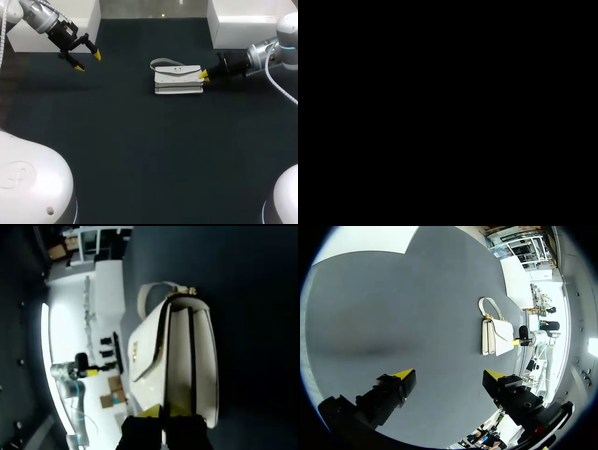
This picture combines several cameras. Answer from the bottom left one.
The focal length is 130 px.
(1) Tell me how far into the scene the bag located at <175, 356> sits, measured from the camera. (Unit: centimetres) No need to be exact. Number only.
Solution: 11
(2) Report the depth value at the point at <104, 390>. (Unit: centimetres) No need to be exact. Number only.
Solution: 270
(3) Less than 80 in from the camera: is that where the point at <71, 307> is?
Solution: No
